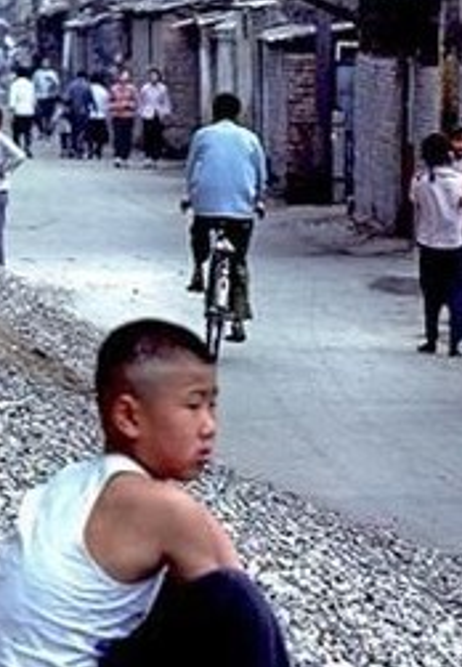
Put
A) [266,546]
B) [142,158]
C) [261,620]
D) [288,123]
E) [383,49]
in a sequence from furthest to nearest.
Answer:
[142,158] > [288,123] > [383,49] > [266,546] > [261,620]

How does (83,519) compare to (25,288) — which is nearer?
(83,519)

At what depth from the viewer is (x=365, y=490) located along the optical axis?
47.2ft

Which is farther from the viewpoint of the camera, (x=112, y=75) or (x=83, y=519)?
(x=112, y=75)

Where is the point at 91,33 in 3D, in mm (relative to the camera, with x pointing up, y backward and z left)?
(8146, -78581, 3780)

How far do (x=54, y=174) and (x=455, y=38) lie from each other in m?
19.7

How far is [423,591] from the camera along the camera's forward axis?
11.0 m

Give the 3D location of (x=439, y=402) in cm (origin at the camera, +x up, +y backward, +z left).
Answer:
(-43, -1807, -131)

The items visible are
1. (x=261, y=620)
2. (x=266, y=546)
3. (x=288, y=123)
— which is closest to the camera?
(x=261, y=620)

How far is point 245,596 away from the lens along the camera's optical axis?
5.85 meters

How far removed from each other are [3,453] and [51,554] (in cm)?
614

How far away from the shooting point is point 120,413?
20.1 feet

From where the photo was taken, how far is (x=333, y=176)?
41.0 metres

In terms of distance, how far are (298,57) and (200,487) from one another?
30.6 m

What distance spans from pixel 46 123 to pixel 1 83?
6.48m

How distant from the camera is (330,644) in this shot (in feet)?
29.6

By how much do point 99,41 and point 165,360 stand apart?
7210cm

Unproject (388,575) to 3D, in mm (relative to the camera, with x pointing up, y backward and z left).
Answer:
(-943, -11209, -616)

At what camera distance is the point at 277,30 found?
44491 mm

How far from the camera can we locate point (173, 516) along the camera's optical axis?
5920mm

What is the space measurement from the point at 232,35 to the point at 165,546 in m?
45.4

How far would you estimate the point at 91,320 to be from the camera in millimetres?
23113

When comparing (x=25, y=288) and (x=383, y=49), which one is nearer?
(x=25, y=288)
